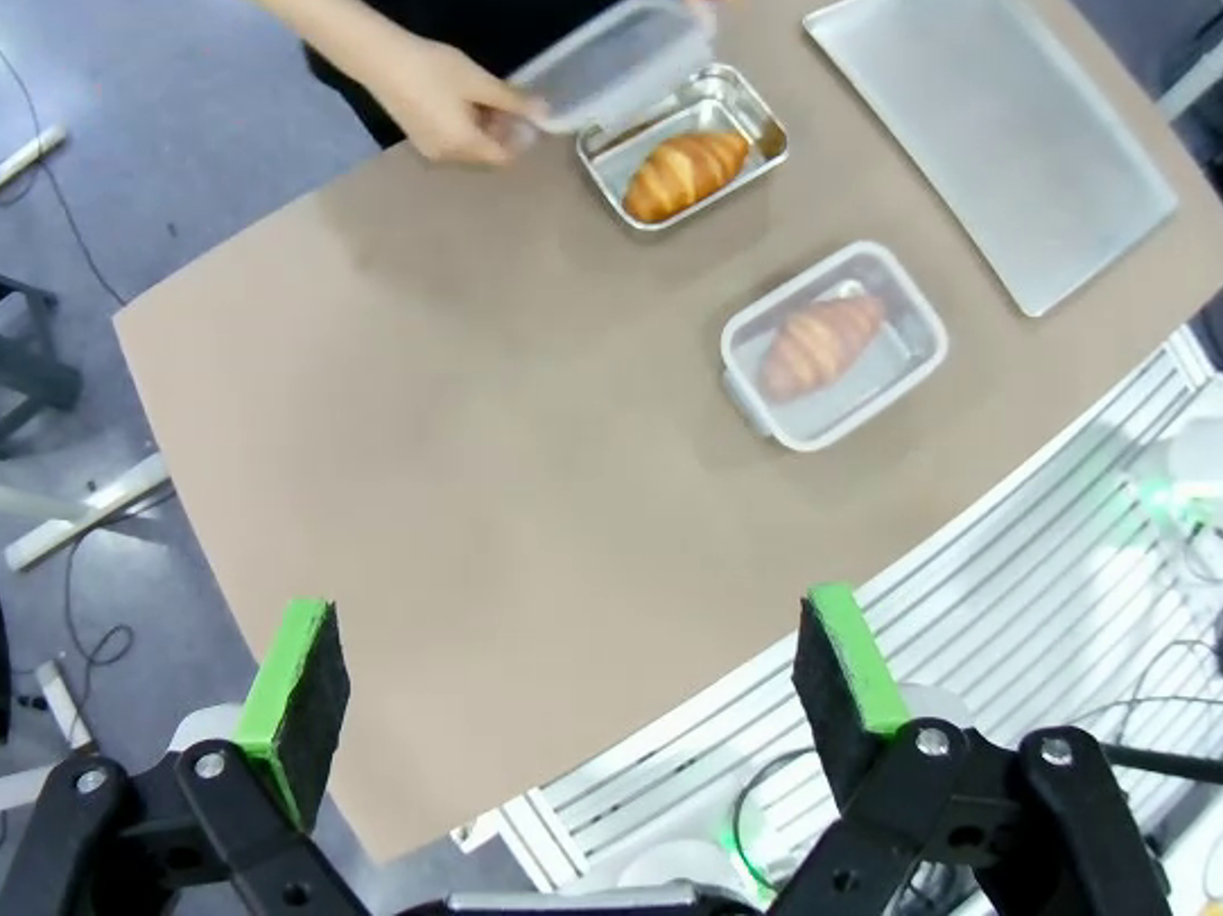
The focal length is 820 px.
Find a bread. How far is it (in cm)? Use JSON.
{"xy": [695, 163], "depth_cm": 73.2}
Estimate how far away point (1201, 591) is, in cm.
79.5
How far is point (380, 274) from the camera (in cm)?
76.1
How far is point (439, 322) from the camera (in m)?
0.748
